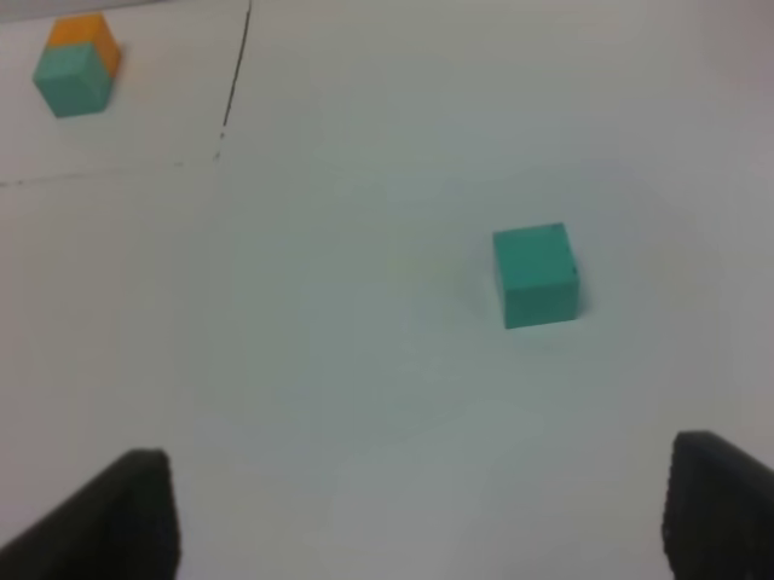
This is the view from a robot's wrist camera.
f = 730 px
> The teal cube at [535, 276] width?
1.6 inches
